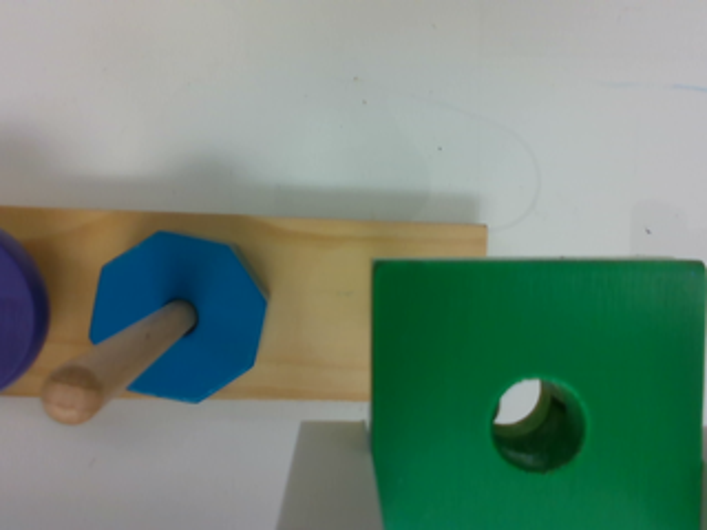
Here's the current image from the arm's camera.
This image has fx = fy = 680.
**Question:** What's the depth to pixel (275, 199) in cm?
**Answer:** 33.3 cm.

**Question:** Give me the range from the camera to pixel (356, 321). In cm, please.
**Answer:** 31.8 cm.

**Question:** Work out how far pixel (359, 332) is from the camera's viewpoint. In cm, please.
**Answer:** 31.9 cm.

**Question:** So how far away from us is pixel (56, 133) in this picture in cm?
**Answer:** 32.5 cm.

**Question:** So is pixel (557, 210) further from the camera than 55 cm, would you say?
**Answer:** No.

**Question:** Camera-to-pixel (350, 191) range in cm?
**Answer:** 33.5 cm.

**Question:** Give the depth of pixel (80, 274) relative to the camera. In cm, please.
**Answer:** 31.0 cm.

